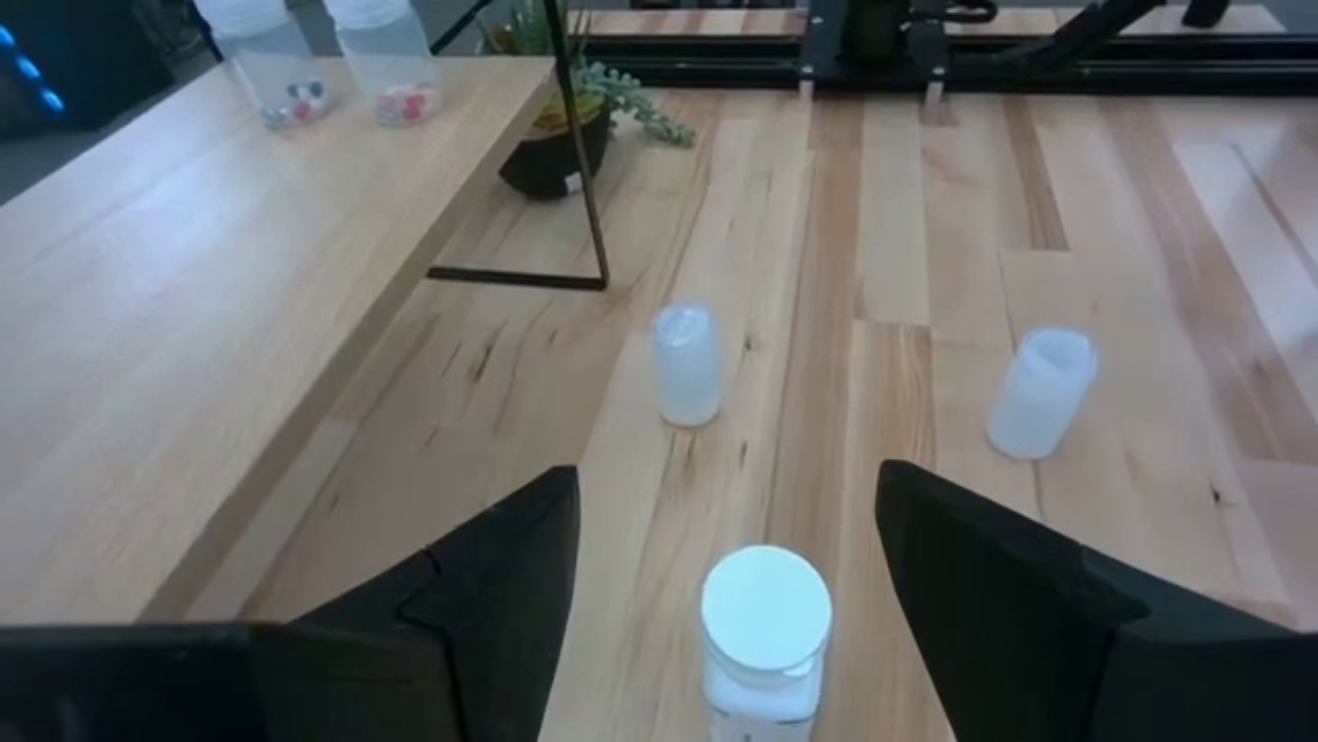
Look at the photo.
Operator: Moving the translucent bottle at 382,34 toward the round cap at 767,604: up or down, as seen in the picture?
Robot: down
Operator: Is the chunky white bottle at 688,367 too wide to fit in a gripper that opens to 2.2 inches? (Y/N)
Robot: N
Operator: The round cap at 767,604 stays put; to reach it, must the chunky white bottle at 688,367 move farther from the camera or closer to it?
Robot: closer
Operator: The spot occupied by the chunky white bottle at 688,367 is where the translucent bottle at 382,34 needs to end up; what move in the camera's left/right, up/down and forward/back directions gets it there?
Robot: 5.2 inches to the right, then 5.5 inches down, then 1.7 inches forward
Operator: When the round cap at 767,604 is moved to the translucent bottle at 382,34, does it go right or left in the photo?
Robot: left
